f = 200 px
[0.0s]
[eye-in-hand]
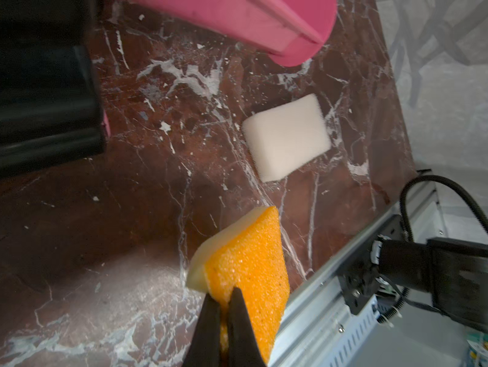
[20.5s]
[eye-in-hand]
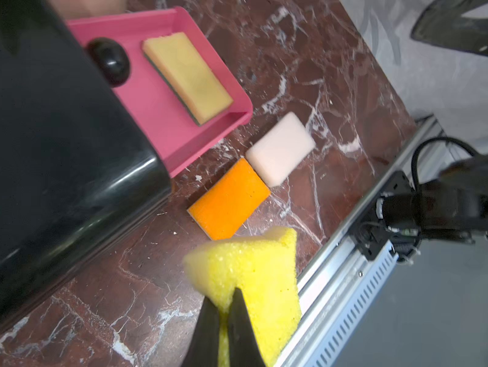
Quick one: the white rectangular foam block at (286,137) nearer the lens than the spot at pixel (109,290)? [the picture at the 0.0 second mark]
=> No
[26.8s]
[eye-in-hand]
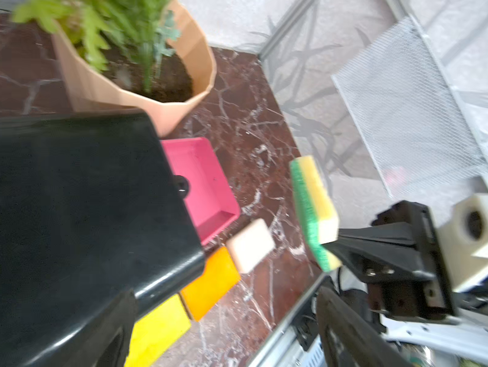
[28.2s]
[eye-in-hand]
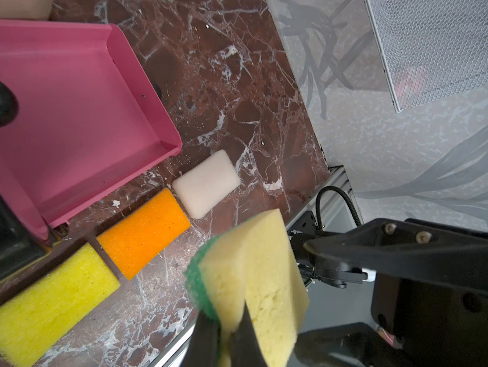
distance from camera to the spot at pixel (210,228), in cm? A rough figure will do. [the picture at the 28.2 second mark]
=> 37
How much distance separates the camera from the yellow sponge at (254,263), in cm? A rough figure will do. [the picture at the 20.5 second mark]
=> 10
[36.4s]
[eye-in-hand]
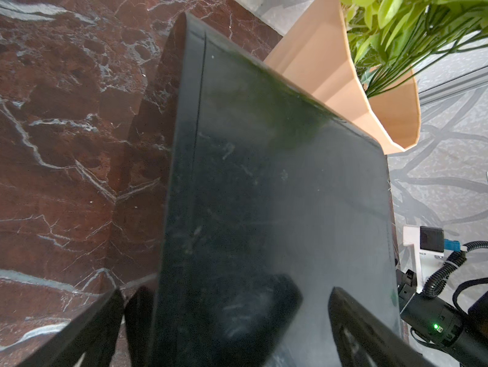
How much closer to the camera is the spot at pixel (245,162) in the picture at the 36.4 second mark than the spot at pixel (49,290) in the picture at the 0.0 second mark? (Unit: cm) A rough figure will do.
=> 3
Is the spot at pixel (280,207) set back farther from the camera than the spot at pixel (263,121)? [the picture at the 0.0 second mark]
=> Yes
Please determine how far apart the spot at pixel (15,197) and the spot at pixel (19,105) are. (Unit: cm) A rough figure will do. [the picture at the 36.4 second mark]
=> 8
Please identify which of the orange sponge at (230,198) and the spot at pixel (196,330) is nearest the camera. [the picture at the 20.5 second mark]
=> spot at pixel (196,330)
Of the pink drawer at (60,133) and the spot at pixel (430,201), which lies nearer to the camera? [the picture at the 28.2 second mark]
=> pink drawer at (60,133)
